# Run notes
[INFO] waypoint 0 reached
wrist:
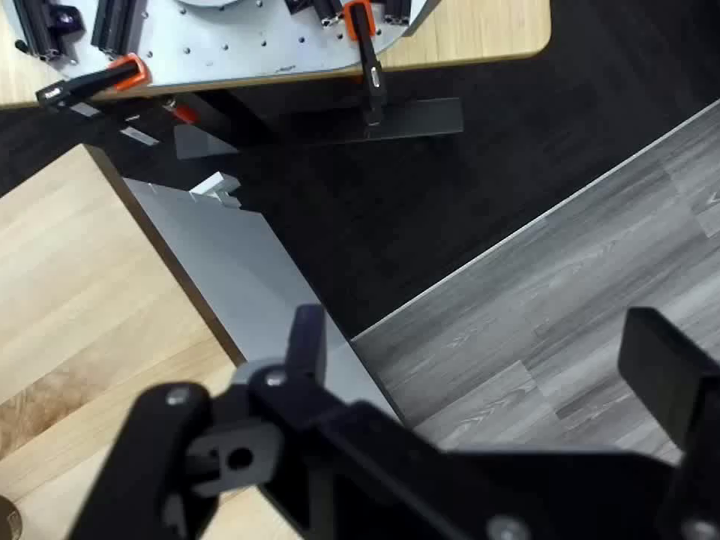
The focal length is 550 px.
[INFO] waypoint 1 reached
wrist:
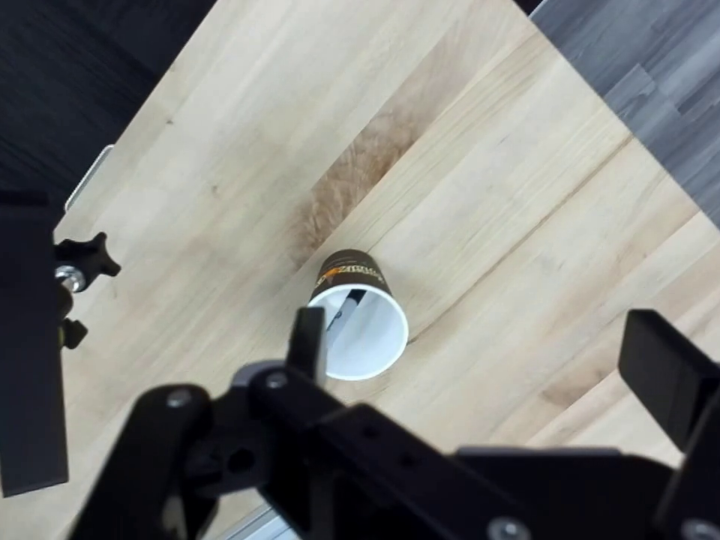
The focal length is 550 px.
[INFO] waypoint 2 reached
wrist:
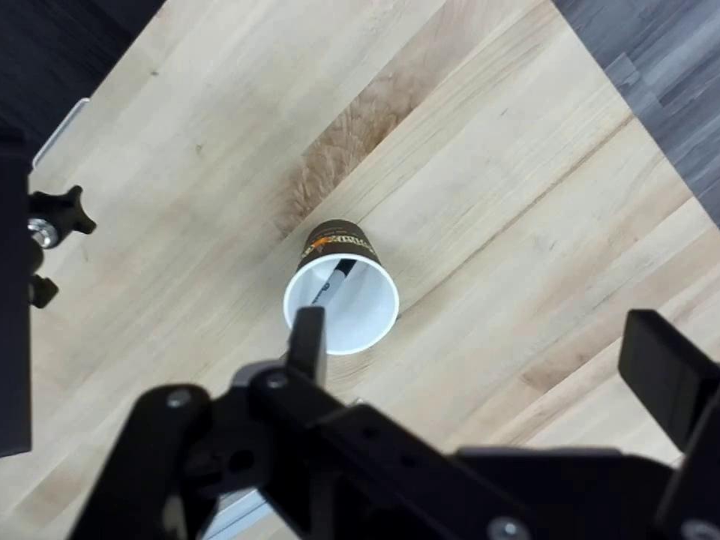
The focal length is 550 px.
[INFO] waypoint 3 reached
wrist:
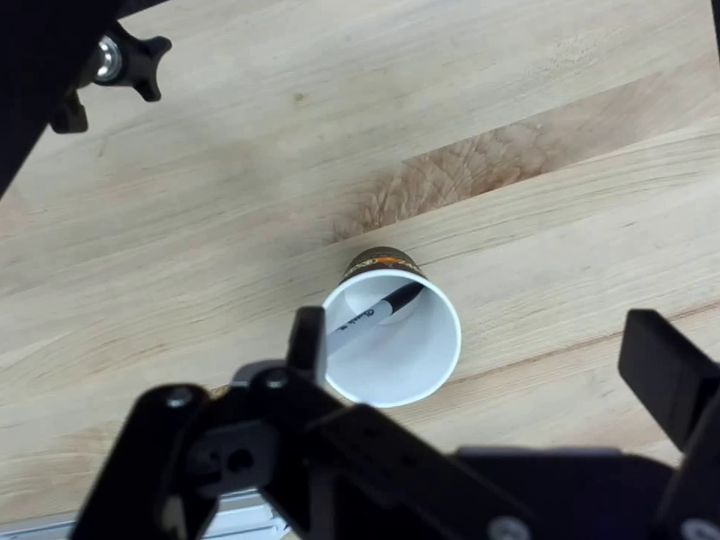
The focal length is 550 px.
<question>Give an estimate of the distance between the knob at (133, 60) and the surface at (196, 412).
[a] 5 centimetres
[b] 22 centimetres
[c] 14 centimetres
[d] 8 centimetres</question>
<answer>b</answer>
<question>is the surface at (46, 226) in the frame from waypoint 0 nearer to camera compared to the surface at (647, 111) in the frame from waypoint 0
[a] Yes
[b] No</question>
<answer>a</answer>
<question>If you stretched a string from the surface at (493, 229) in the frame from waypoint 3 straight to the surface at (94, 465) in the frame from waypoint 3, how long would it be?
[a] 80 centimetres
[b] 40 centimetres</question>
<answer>b</answer>
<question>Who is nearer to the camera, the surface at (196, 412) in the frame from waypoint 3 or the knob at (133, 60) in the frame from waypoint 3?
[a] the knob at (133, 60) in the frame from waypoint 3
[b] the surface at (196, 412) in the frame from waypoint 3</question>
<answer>b</answer>
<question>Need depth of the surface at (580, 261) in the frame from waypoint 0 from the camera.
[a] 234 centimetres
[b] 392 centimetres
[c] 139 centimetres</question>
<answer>c</answer>
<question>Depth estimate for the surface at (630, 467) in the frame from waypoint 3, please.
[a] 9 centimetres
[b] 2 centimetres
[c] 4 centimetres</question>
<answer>a</answer>
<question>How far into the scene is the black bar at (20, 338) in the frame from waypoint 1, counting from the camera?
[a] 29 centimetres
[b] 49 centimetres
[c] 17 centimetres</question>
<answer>a</answer>
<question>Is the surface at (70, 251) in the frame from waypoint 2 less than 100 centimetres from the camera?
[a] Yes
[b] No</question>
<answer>a</answer>
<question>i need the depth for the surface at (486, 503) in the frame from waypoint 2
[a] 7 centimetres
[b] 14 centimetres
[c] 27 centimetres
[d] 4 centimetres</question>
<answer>a</answer>
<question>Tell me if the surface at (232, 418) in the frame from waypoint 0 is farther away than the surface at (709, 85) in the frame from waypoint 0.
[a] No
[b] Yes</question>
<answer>a</answer>
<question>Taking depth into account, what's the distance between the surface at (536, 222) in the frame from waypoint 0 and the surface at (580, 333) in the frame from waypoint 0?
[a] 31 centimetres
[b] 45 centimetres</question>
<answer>a</answer>
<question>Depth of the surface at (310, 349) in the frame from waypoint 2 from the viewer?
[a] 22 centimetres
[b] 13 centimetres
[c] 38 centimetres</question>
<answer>b</answer>
